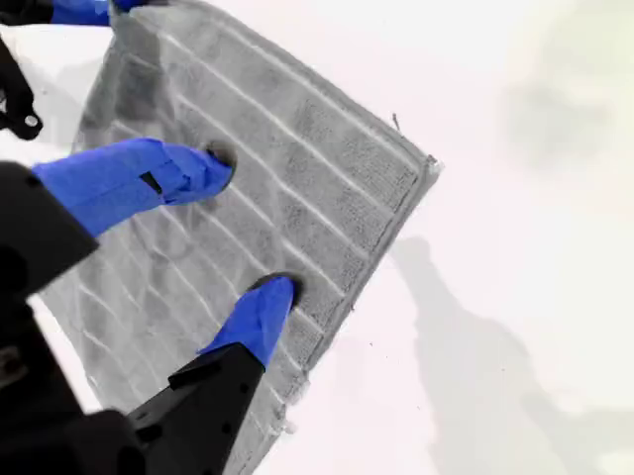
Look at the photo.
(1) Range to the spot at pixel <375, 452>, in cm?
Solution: Looks like 21.2 cm.
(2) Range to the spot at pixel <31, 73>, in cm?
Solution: Looks like 41.1 cm.
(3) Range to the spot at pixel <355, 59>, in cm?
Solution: Looks like 21.1 cm.
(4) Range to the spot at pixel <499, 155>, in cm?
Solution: Looks like 17.5 cm.
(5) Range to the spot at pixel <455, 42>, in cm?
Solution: Looks like 18.4 cm.
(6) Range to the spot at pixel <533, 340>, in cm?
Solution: Looks like 17.1 cm.
